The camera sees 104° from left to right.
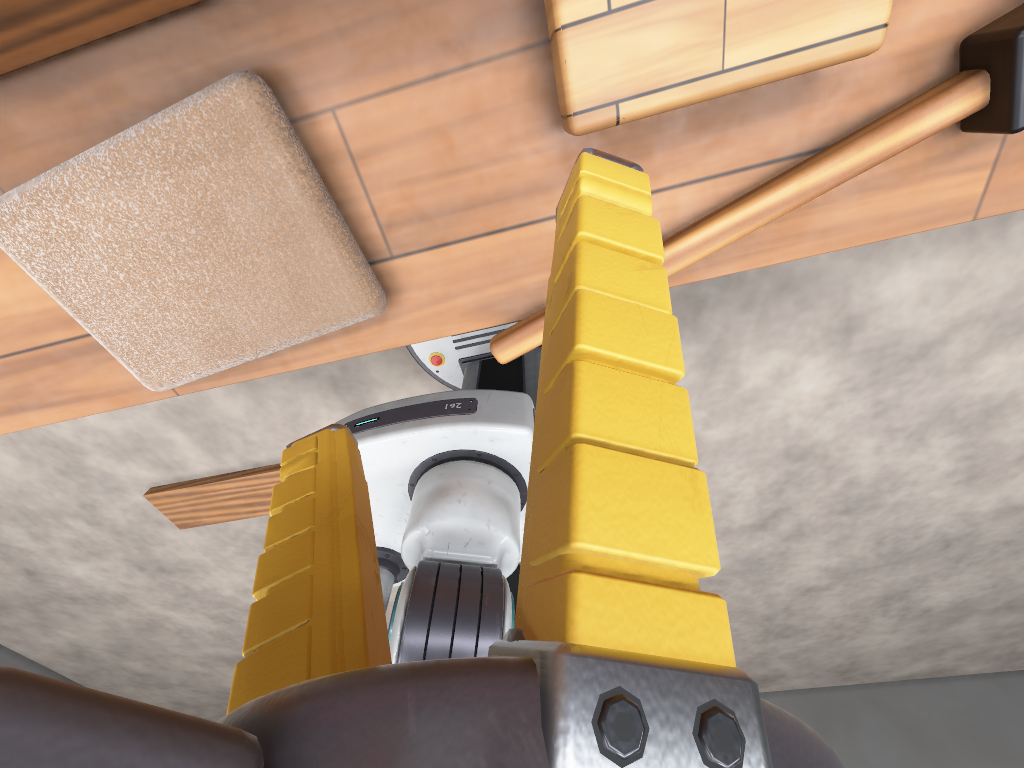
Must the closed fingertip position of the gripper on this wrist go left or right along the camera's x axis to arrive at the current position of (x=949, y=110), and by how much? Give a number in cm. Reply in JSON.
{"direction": "right", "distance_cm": 34.7}

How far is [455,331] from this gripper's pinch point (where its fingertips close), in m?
0.335

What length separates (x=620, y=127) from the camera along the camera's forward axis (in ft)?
1.157

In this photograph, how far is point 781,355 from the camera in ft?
4.764

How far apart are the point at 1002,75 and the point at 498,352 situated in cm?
45.1

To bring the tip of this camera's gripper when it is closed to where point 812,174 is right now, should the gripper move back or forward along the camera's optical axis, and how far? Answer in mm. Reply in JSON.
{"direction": "forward", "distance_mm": 205}

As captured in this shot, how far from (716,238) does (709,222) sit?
16mm

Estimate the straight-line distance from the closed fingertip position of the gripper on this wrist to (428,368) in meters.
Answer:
1.088

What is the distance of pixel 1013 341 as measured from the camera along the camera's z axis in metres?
1.417

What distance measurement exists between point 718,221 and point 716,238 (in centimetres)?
1.5

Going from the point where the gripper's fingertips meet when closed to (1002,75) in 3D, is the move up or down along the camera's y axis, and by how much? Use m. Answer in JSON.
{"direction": "up", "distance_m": 0.236}

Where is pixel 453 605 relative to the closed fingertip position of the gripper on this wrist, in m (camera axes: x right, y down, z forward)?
(-0.051, 0.185, 0.209)

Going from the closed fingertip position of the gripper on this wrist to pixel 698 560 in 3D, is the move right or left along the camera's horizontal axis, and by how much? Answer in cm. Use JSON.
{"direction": "right", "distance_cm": 1.9}

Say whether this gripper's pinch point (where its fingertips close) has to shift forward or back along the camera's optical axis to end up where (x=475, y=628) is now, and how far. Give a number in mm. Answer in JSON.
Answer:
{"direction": "forward", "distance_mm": 201}

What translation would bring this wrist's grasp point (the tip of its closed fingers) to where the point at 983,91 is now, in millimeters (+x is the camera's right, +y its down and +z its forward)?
(366, -234, 172)

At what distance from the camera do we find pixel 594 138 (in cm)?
35.7

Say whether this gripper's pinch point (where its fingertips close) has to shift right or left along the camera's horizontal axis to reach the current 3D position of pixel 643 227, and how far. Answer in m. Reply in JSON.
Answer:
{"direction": "right", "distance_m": 0.024}

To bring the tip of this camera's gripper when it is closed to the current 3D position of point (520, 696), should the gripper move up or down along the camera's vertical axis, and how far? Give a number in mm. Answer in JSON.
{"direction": "down", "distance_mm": 19}

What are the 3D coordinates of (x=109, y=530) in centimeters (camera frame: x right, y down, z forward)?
(-202.4, 73.7, 202.9)

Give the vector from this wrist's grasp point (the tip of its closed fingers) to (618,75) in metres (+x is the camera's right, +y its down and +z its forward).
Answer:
(0.075, -0.224, 0.144)
